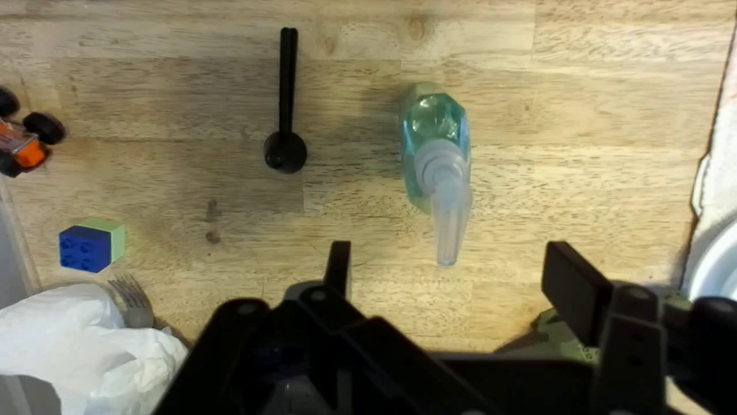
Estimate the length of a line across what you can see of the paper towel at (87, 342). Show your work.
Real size: about 9.8 cm
Edge pixels: (56, 391), (113, 303)
Apparent size = sqrt((113 - 56)^2 + (391 - 303)^2) = 105 px
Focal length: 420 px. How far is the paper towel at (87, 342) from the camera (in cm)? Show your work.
Distance = focal length * real size / apparent size = 420 * 9.8 / 105 = 39.2 cm
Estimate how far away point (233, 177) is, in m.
0.363
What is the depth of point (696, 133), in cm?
32.1
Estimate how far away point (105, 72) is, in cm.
34.0
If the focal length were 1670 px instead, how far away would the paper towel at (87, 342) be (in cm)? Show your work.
Distance = focal length * real size / apparent size = 1670 * 9.8 / 105 = 155.9 cm
